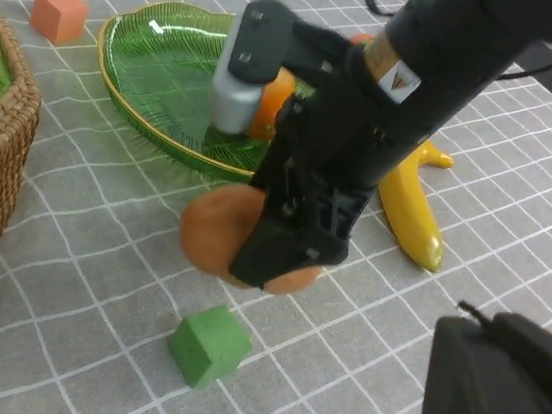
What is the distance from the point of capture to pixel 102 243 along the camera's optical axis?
1.711 feet

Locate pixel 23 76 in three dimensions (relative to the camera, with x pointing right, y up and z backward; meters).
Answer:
(-0.151, 0.078, -0.414)

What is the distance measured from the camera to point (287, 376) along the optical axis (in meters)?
0.512

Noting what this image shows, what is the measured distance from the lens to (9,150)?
39.6 cm

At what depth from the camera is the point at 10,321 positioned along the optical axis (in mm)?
443

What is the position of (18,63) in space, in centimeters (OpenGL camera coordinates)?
(-15.5, 8.6, -41.7)

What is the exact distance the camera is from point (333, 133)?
1.255 feet

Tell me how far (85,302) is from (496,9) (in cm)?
31.4

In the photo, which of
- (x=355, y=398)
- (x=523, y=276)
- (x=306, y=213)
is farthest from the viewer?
(x=523, y=276)

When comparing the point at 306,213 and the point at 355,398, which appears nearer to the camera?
the point at 306,213

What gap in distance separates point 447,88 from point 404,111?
0.023m

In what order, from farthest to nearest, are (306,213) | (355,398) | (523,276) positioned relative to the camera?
(523,276), (355,398), (306,213)

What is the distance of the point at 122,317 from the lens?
48.3cm

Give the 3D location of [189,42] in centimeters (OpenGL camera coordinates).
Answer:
(-8.6, 16.6, -71.0)

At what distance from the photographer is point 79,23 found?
2.202 ft

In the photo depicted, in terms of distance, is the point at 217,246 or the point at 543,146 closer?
the point at 217,246

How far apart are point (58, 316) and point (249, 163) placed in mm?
225

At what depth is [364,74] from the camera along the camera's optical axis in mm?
372

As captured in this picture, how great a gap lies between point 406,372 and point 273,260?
212 millimetres

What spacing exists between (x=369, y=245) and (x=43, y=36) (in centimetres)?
36.1

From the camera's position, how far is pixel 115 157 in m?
0.589

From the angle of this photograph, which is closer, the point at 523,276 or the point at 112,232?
the point at 112,232

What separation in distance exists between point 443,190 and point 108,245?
0.383 metres
